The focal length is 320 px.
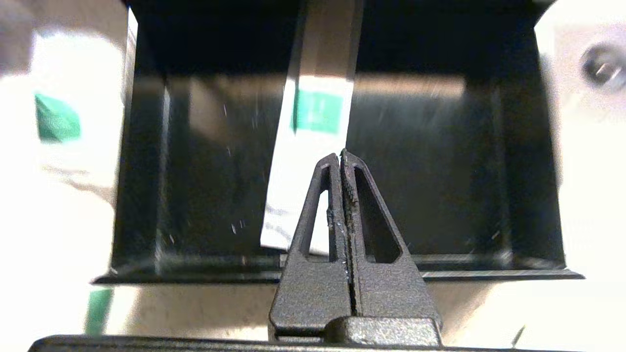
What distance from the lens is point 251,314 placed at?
17.5cm

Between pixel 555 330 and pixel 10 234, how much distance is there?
0.307 meters

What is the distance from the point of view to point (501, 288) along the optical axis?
17.7 centimetres

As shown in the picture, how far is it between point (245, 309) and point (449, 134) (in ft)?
0.509

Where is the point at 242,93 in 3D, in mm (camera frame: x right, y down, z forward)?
(-44, -51, 190)

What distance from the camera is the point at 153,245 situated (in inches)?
6.54

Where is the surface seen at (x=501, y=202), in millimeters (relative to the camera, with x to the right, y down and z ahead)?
(105, 14, 179)

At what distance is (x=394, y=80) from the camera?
0.193 meters

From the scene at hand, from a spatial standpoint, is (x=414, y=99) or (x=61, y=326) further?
(x=414, y=99)

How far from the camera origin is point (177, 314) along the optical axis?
0.175 meters

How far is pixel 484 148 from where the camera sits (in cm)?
18.5

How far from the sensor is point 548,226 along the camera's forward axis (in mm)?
157

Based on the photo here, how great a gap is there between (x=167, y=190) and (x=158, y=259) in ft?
0.123

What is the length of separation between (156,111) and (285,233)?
100mm

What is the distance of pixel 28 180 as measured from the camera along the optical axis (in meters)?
0.190

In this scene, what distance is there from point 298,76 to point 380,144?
0.207 feet

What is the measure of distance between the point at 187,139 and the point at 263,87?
0.179ft

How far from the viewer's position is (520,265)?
0.170 metres

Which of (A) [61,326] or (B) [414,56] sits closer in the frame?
(A) [61,326]

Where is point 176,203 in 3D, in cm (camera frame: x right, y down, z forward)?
(-7.8, 1.4, 17.5)
